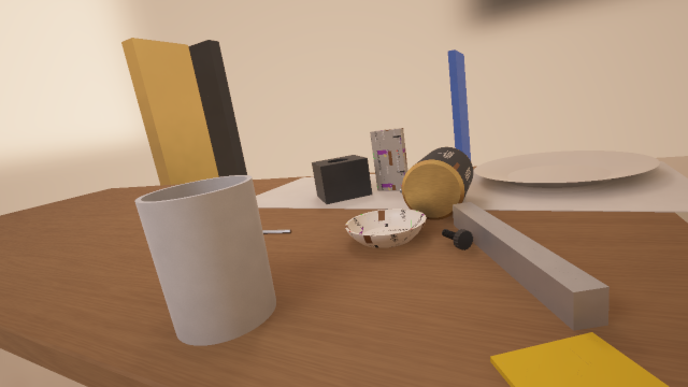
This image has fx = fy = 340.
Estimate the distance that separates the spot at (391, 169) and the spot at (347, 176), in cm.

7.8

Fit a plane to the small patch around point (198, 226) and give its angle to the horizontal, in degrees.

89

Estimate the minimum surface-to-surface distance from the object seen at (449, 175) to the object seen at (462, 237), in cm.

5.7

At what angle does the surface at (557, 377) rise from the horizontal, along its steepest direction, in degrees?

0

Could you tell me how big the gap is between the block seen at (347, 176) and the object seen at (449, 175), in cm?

9.7

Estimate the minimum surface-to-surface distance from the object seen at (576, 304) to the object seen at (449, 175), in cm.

0.8

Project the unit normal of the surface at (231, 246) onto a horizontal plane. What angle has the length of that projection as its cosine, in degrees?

1

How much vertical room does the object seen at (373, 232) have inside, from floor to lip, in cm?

1.7

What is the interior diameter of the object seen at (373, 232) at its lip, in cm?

8.5

